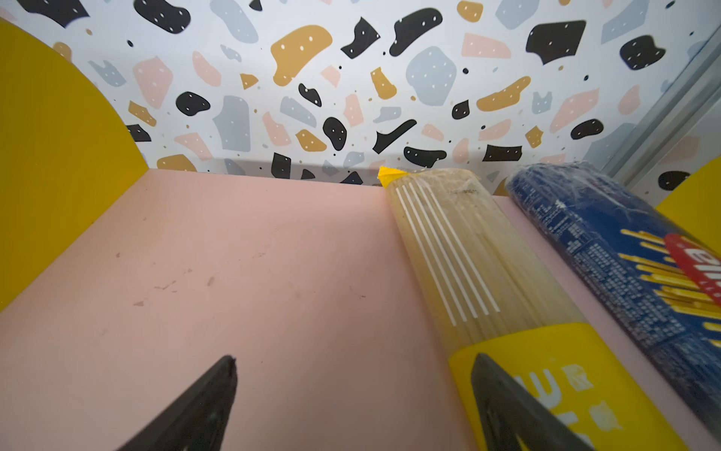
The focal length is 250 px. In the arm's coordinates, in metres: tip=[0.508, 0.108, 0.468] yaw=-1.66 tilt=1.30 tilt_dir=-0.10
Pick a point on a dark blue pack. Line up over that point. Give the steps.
Dark blue pack: at (605, 250)
Going straight down, the gripper lands at: (348, 404)
Offset right in the picture ≈ 0.162 m
Offset up in the picture ≈ 0.071 m
Picture right, in the arm's axes = (cos(yaw), sin(yaw)) = (cos(-1.66), sin(-1.66)) = (-0.089, -0.996)
Picture up, in the arm's axes = (-sin(yaw), cos(yaw)) = (0.996, -0.089)
Move = offset right * picture right + offset up * picture up = 0.162 * (-0.089, -0.996) + 0.071 * (0.996, -0.089) = (0.056, -0.168) m
Goal = tip + move = (0.508, 0.108) + (0.056, -0.168) = (0.564, -0.060) m
Length of the move = sqrt(0.056^2 + (-0.168)^2) = 0.177 m
Already lined up (within 0.02 m)? 0.177 >= 0.02, so no
